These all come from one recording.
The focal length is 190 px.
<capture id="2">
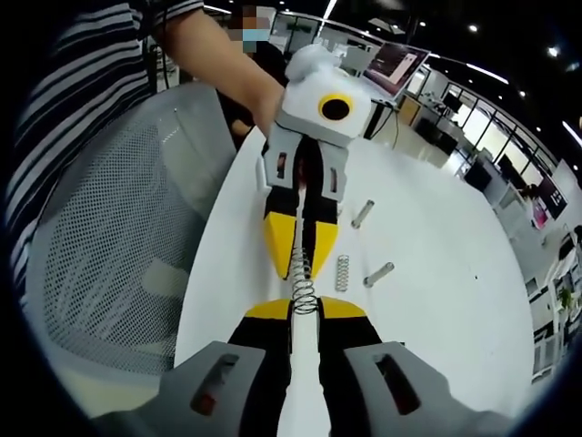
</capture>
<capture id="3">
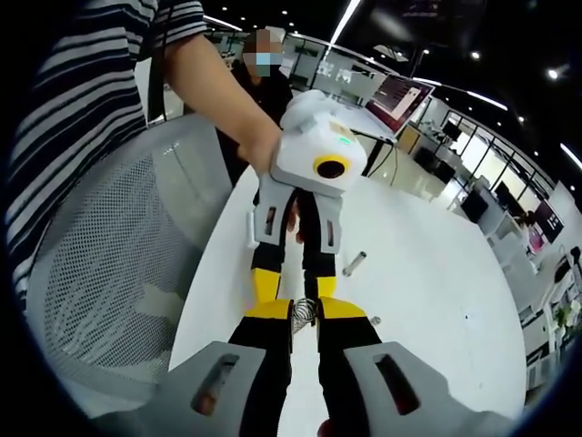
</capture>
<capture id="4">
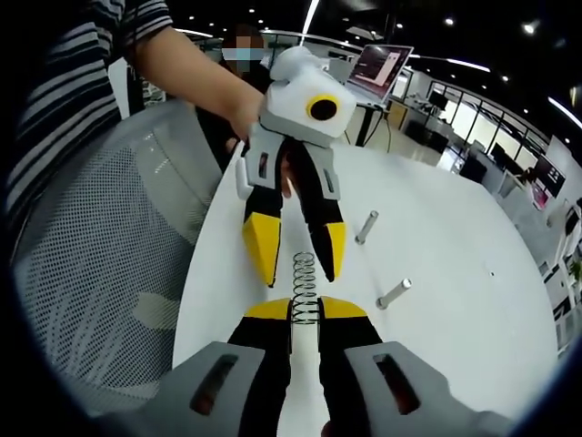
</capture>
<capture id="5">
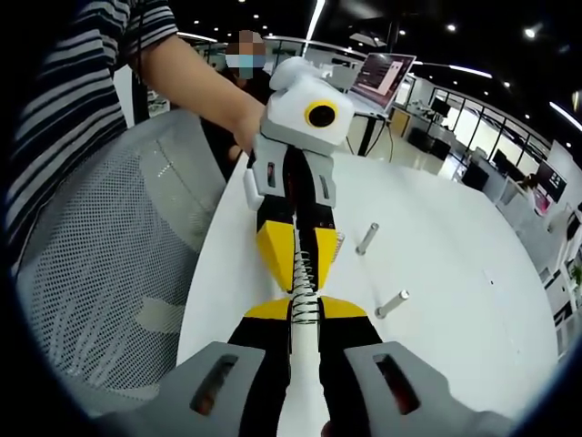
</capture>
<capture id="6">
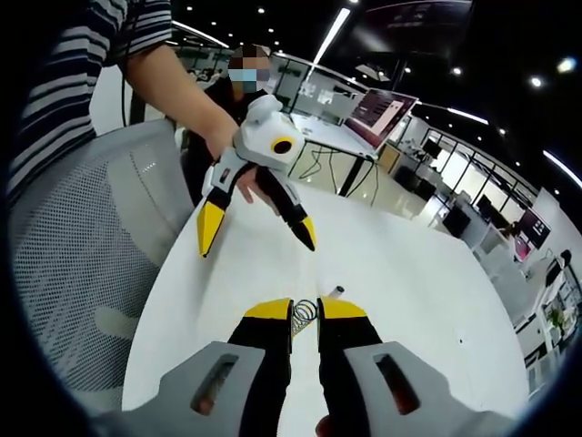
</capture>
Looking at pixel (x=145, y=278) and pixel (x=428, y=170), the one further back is pixel (x=428, y=170).
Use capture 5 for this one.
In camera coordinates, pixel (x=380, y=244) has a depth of 302 millimetres.
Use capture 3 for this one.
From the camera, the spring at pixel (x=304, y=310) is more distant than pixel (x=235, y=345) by 58 millimetres.
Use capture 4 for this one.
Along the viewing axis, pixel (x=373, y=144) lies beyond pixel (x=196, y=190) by 2636 millimetres.
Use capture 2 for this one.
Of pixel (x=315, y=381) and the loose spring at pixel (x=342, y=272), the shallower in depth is pixel (x=315, y=381).
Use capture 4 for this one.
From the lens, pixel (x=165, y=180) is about 229 millimetres away.
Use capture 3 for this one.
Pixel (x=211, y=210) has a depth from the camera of 333 millimetres.
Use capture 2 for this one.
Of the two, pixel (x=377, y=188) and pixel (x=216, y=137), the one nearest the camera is pixel (x=216, y=137).
